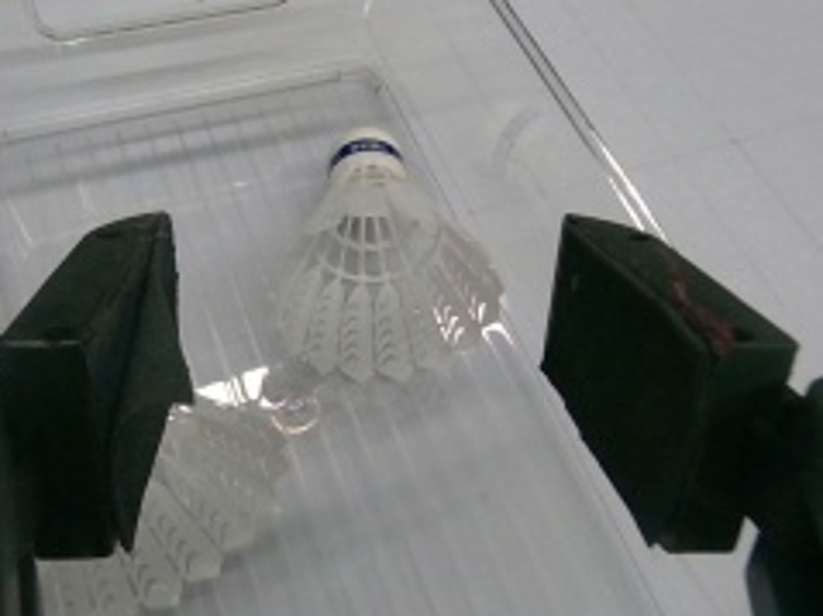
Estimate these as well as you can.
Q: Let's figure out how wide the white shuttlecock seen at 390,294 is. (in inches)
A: approximately 2.6 inches
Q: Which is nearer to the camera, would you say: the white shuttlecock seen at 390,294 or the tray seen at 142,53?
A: the white shuttlecock
